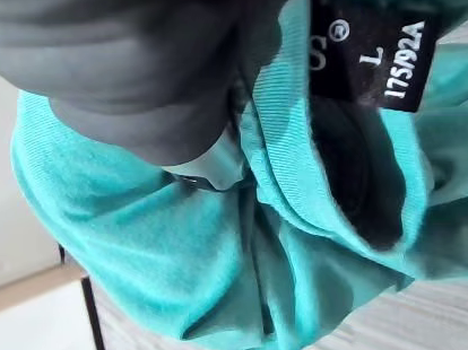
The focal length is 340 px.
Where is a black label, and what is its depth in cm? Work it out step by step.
Location: (371, 55)
Edge pixels: (365, 105), (377, 12)
Size in pixels = √((377 − 365)² + (105 − 12)²) = 94 px
Real size ≈ 2.2 cm
Depth = focal length × real size ÷ size in pixels = 340 × 2.2 ÷ 94 = 8.0 cm
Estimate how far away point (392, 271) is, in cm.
13.5
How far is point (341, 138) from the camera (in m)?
0.091
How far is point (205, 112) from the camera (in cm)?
7.2
